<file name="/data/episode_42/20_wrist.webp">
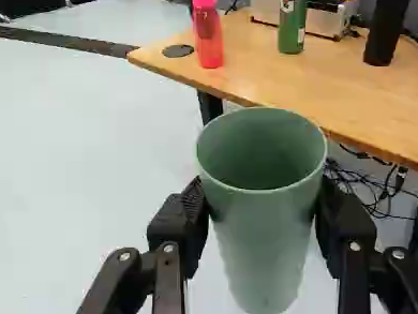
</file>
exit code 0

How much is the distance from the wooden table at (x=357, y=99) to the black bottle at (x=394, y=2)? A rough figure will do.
9 inches
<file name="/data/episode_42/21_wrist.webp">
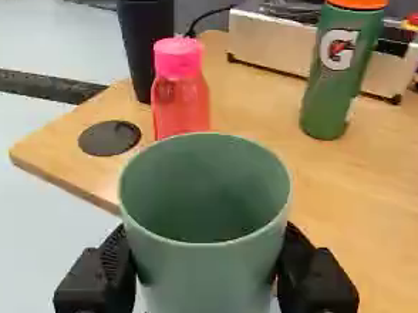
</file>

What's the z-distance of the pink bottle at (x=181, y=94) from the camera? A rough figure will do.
14 inches
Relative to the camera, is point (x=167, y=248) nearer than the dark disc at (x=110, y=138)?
Yep
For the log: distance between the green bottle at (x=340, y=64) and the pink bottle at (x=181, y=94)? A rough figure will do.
8 inches
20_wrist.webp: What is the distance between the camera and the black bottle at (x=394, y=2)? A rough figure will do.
18 inches
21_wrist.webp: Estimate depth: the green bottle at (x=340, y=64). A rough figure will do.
17 inches
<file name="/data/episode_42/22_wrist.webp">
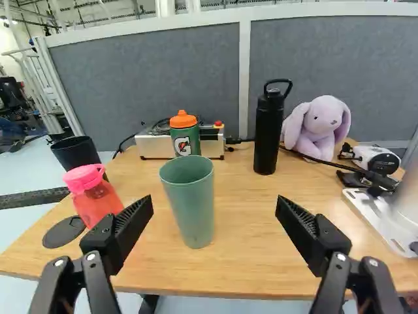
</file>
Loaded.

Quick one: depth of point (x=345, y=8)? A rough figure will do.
20 inches
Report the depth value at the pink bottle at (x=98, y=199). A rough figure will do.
10 inches
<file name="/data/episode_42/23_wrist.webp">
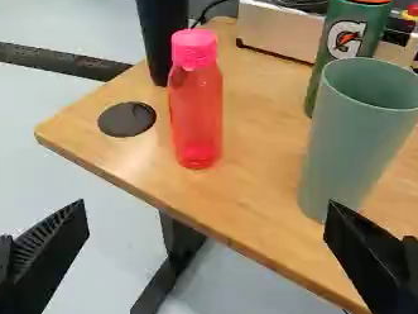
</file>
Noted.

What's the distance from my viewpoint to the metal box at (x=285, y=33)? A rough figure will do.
23 inches
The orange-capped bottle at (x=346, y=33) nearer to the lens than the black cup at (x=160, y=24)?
Yep
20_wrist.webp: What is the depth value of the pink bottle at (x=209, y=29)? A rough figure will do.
23 inches
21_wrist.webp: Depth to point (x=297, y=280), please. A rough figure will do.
5 inches
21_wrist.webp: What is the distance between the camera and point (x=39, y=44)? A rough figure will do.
100 inches
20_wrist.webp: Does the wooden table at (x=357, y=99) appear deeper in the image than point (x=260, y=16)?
Nope
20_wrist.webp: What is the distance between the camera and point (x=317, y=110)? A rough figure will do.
18 inches
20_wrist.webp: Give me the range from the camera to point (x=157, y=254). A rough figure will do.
5 inches
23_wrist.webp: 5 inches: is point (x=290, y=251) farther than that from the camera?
Yep
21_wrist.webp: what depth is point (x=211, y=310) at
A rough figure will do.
6 inches
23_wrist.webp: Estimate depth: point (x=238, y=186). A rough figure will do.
15 inches
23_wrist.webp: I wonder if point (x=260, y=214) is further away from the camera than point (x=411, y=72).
Yep
